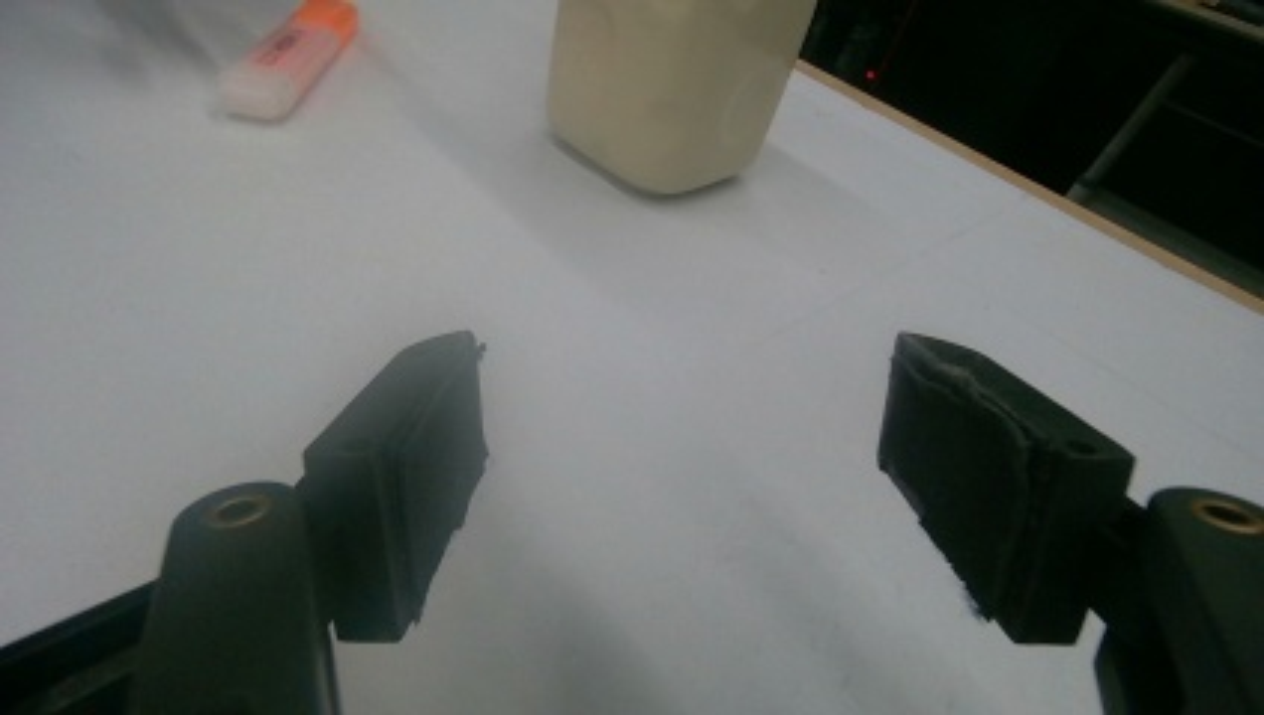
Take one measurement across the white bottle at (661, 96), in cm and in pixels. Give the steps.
Real size ≈ 9.5 cm
Opposite edges: (550, 96), (779, 96)
Size in pixels = 779 - 550 = 229 px
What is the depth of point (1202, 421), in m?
0.245
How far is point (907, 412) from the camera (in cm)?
9.2
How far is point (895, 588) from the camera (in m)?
0.156
